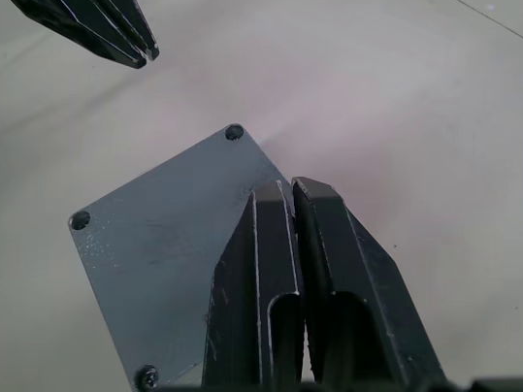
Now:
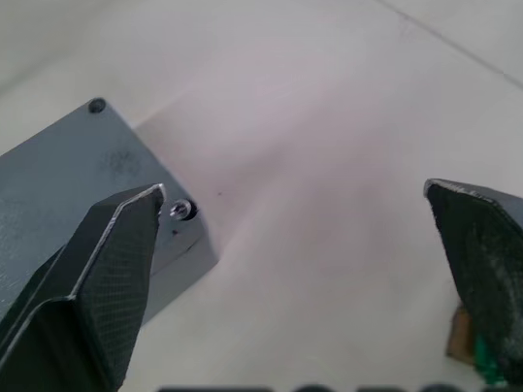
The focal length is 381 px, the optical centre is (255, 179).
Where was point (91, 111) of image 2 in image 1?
[228, 137]
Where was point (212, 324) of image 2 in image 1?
hidden
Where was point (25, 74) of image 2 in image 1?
[146, 91]
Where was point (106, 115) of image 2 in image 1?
[243, 142]
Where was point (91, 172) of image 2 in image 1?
[229, 201]
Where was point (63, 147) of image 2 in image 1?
[200, 172]
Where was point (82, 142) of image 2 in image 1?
[220, 169]
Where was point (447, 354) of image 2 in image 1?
out of view
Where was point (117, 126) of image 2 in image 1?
[255, 155]
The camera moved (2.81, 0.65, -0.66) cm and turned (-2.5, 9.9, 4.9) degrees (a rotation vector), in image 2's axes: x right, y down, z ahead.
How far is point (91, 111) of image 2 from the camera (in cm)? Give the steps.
Same point in image 1: (228, 137)
Lens distortion: small
Corrected for the turn = (228, 137) rotated by (2.5, -9.9, -4.9) degrees = (156, 124)
Shift in x = 156 - 91 = 65 px
Pixels from centre = 156 - 255 = -99 px
Depth = (focal length * move right - pixels from centre * move ahead) / shift = (381 * 2.81 - (-99) * (-0.66)) / 65 = (1070.61 - 65.34) / 65 = 1005.27 / 65 = 15.5 cm
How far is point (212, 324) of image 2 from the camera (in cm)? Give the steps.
Same point in image 1: hidden, so can't triangulate
Estimated depth ~ 16.2 cm
